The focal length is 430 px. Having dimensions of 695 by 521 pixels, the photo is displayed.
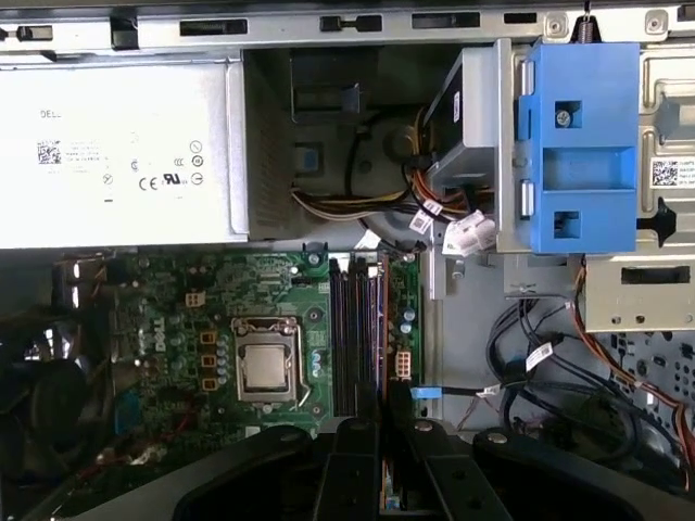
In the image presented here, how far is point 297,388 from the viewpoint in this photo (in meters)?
0.333

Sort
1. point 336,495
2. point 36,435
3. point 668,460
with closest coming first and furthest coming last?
1. point 336,495
2. point 36,435
3. point 668,460

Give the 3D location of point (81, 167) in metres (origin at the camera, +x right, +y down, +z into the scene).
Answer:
(-0.115, -0.042, 0.184)

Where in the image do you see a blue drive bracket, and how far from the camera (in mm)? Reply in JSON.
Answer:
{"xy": [576, 142], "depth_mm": 167}

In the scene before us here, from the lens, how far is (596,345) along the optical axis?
295mm

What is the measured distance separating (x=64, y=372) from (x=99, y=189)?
124 millimetres

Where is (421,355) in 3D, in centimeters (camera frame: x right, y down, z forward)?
(5.9, 7.2, 34.1)

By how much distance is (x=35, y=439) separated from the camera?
22.1cm

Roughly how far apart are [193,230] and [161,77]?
0.066 metres

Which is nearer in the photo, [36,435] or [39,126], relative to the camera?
[39,126]

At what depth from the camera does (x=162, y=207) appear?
0.605 feet

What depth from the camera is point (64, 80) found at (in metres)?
0.181

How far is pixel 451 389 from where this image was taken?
1.057ft

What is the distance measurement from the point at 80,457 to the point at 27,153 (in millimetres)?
182

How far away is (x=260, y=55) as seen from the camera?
0.626 feet

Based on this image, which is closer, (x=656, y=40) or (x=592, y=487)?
(x=592, y=487)

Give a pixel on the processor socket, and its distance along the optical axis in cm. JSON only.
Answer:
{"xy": [266, 368], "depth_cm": 33.0}

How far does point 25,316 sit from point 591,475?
0.269 metres

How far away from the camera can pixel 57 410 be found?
23.7cm

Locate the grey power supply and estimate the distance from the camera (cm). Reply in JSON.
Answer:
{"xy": [110, 152], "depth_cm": 18.3}
